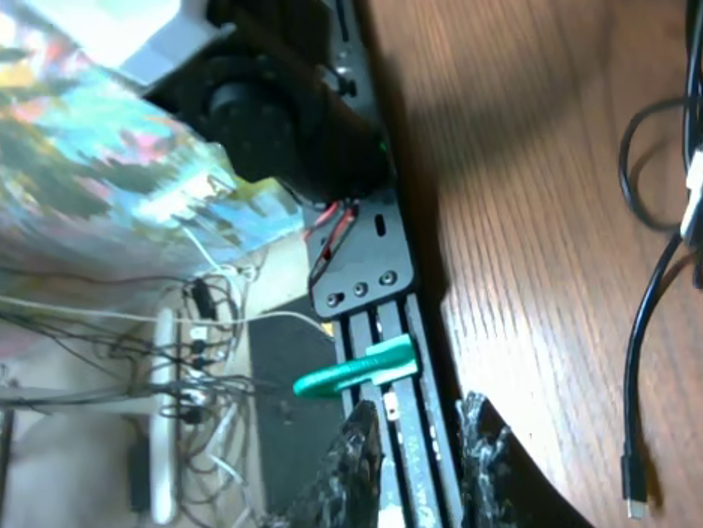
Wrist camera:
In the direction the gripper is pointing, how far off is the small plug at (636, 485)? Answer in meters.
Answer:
In the gripper's forward direction, the gap from the tips to the small plug at (636, 485) measures 0.088m.
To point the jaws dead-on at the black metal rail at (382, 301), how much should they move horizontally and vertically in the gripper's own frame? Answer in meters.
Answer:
The in-plane displacement from the gripper axis to the black metal rail at (382, 301) amounts to 0.017m left and 0.065m down.
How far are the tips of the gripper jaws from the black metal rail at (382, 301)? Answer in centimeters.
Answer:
The separation between the fingertips and the black metal rail at (382, 301) measures 19.2cm.
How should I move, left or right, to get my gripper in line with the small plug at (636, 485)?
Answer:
To line up with the small plug at (636, 485), the gripper must shift right.
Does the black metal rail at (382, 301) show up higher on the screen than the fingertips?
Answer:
Yes.
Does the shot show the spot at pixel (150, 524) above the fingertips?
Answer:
No.
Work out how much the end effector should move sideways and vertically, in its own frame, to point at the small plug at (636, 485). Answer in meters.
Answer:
The sideways and vertical offset from the gripper's axis to the small plug at (636, 485) is 0.103m right and 0.109m down.
